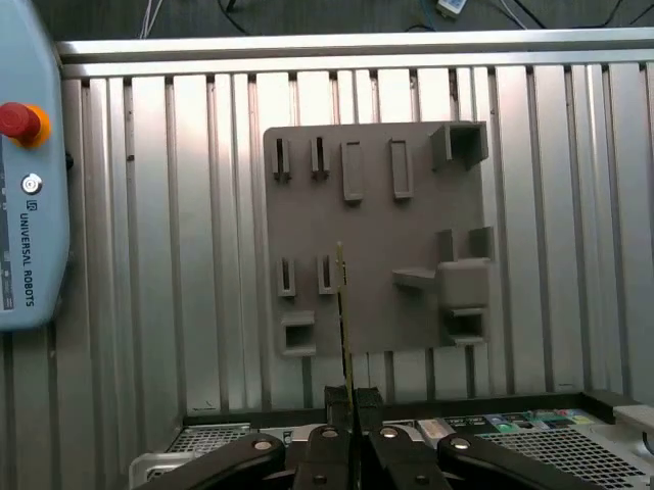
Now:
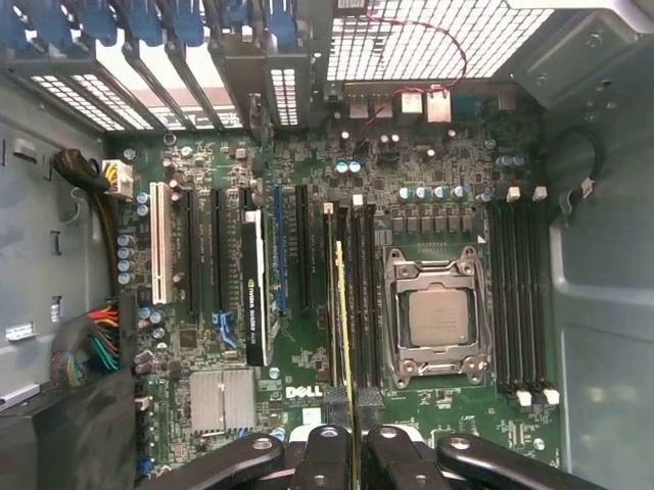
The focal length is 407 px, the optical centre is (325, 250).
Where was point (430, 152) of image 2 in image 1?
hidden
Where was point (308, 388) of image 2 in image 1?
out of view
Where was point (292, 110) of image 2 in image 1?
hidden
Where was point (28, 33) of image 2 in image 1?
out of view
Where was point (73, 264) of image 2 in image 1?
out of view
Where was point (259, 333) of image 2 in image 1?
out of view
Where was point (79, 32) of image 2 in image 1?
out of view
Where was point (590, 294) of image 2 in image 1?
out of view
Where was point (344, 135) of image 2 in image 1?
hidden
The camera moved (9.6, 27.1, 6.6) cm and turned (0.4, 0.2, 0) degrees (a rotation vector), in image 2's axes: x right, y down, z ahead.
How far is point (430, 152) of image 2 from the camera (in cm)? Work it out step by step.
In image 1: hidden, so can't triangulate
Depth ≈ 29.4 cm
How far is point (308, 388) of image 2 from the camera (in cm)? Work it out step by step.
In image 1: out of view, so can't triangulate
Depth ≈ 29.6 cm
